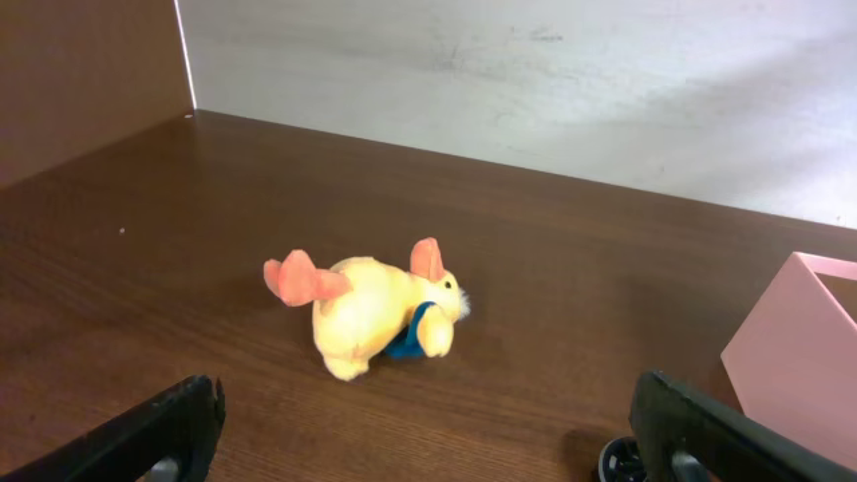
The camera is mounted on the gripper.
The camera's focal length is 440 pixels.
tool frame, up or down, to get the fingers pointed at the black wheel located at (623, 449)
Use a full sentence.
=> For pointing at the black wheel located at (623, 449), the required vertical shift in gripper coordinates is down.
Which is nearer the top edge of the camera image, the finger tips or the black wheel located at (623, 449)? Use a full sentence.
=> The finger tips are nearer the top of the camera image than the black wheel located at (623, 449).
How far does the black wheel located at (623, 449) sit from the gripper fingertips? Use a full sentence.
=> The black wheel located at (623, 449) sits 19.8 cm from the gripper's fingertips.
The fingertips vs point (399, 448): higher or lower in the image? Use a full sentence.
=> In the image, the fingertips appear higher than point (399, 448).
